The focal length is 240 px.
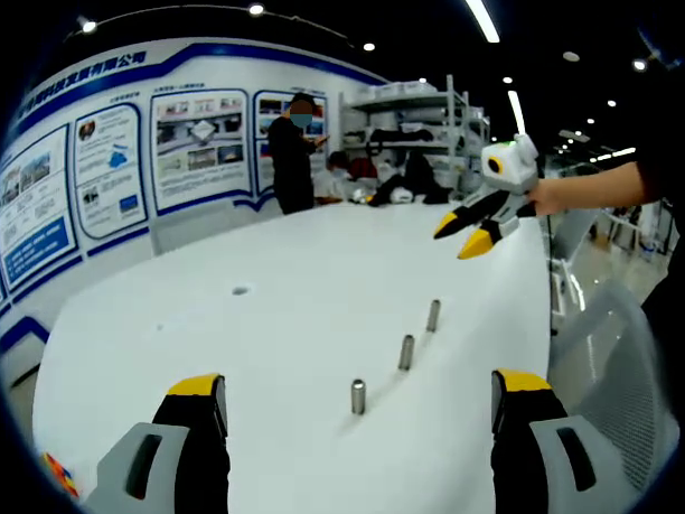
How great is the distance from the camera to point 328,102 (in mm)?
2487

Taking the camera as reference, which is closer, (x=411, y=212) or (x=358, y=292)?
(x=358, y=292)

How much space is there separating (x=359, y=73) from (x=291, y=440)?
377.1cm

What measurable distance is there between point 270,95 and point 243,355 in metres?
2.52

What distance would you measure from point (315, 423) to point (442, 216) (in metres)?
1.11

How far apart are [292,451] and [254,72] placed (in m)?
2.71

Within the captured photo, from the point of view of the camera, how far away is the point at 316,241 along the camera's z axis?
0.81m

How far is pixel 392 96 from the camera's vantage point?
2208 millimetres

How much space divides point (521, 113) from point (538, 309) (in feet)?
17.75

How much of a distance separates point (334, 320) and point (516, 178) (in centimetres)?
36.5

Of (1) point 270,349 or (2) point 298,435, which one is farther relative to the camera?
(1) point 270,349

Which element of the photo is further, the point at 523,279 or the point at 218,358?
the point at 523,279

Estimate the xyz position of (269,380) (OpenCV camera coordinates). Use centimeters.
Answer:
(-10.2, 16.7, 28.3)

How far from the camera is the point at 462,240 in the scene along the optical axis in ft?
2.56

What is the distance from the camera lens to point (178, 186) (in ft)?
5.34

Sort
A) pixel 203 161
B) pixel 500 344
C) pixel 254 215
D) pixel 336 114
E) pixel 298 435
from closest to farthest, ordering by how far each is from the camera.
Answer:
pixel 298 435 < pixel 500 344 < pixel 203 161 < pixel 254 215 < pixel 336 114

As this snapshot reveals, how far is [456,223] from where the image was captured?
0.31 meters

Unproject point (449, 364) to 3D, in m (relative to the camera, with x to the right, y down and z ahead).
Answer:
(0.152, 0.153, 0.290)

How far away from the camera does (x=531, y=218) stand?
115.9 centimetres

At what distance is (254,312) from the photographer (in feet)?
1.41

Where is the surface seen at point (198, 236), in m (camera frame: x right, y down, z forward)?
(-0.644, -0.095, 0.923)

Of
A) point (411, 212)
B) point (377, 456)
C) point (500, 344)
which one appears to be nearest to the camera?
point (377, 456)

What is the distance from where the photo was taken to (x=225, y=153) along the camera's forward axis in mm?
1867
